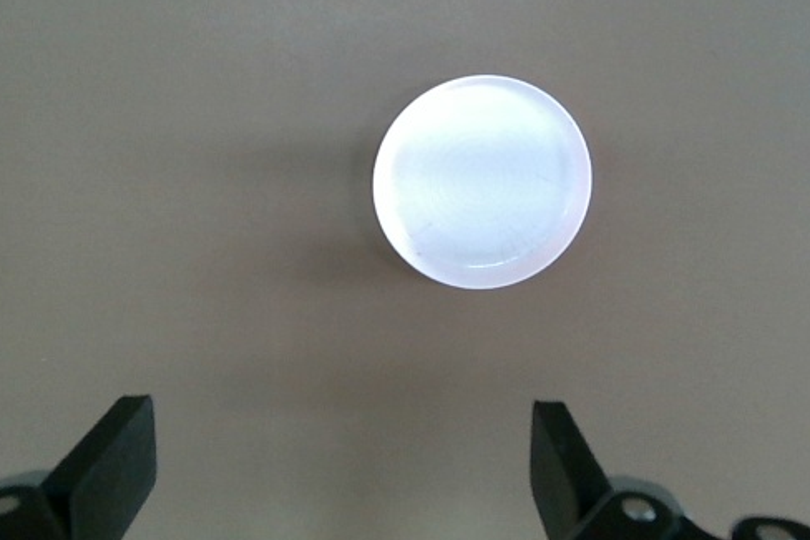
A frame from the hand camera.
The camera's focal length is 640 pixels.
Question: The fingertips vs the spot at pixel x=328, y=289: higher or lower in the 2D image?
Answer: lower

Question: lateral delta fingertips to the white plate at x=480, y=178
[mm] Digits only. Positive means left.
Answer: -92

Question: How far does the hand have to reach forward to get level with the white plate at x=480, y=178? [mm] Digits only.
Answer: 397

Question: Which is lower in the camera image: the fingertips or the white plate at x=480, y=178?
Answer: the fingertips

